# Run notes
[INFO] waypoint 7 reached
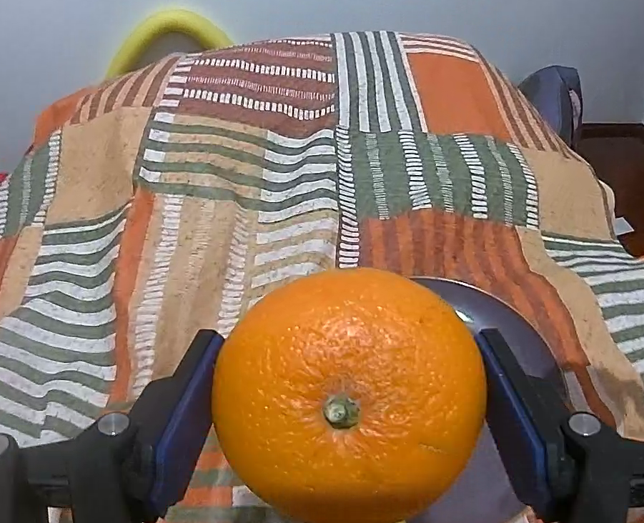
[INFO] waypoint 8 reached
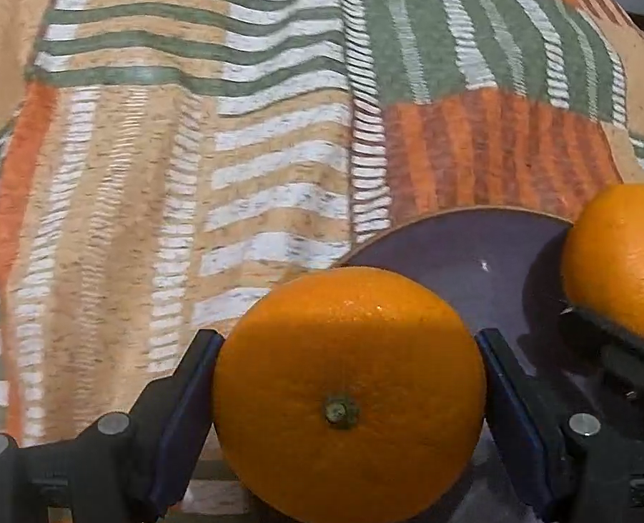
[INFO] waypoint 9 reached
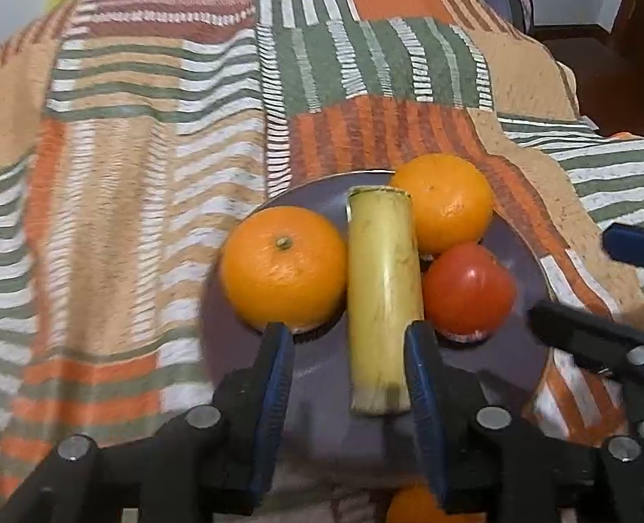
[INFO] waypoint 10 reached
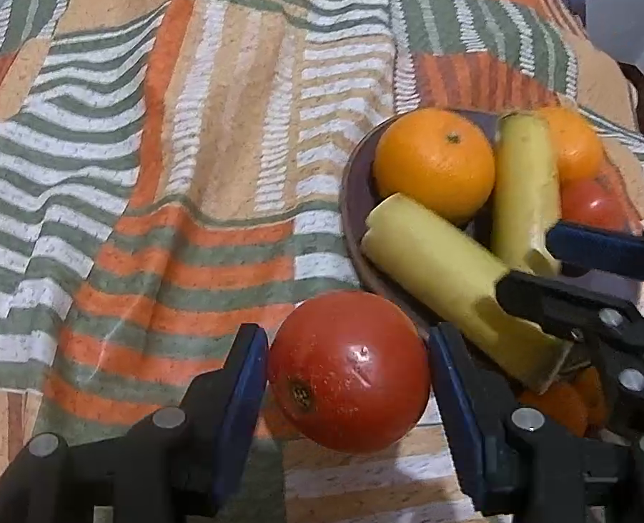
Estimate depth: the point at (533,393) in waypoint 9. 191 millimeters.
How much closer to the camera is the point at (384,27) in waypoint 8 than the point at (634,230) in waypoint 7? 1012 millimeters.
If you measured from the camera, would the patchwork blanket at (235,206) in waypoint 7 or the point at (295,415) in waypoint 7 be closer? The point at (295,415) in waypoint 7.
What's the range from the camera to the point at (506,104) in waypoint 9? 370 millimeters.
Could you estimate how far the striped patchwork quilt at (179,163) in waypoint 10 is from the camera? 214 millimeters.
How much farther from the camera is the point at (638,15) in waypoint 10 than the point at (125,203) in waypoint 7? 984 millimeters.
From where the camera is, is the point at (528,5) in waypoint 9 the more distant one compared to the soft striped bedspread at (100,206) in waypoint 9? Yep.
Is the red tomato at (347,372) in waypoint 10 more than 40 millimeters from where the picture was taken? Yep.
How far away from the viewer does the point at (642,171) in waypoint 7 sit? 1511 millimeters.
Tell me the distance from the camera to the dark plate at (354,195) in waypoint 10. 229 millimeters.
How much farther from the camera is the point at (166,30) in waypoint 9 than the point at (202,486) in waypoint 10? 287 millimeters.
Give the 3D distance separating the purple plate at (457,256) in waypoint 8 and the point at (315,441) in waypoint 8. 112 millimeters.
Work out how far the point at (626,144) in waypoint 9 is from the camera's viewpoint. 307 millimeters.
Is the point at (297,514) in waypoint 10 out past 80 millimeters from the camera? Yep.
